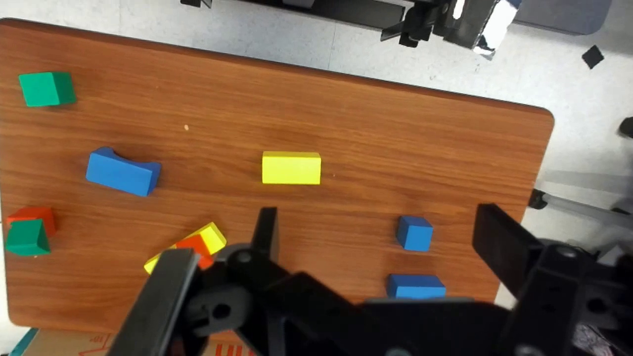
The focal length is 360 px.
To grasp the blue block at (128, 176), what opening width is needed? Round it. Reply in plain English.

roughly 0.03 m

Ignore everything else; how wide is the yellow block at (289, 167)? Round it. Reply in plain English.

My estimate is 0.03 m.

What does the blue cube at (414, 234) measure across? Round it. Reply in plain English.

That'd be about 0.04 m.

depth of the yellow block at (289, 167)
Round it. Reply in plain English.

About 0.35 m from the camera.

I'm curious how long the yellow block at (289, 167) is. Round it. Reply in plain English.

That's around 0.06 m.

